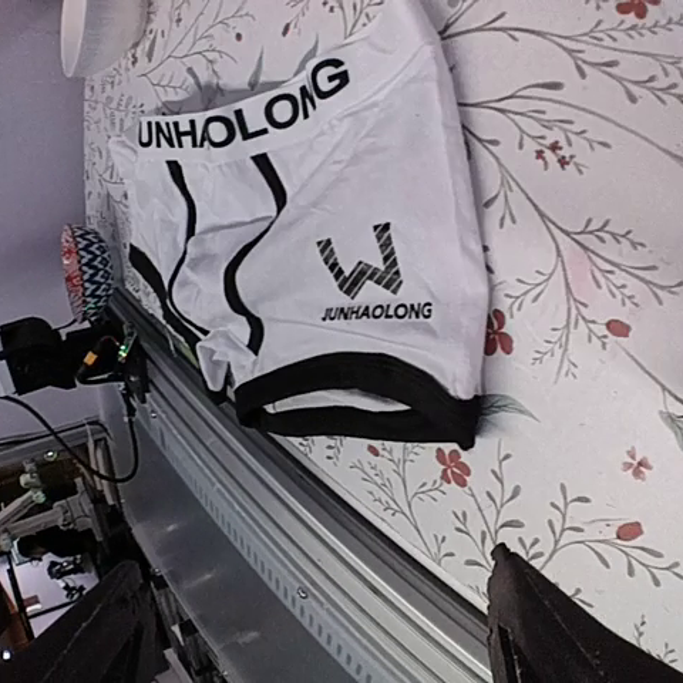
How far ahead of the fingertips is the underwear, measured along the gripper's pointing direction?
14.8 centimetres

To aim at the bowl at (100,29), must I shift up or down in what my camera sees?
up

How should I move — left/right, up/down — so the gripper aims at the underwear?
left 0.4 centimetres; up 3.3 centimetres

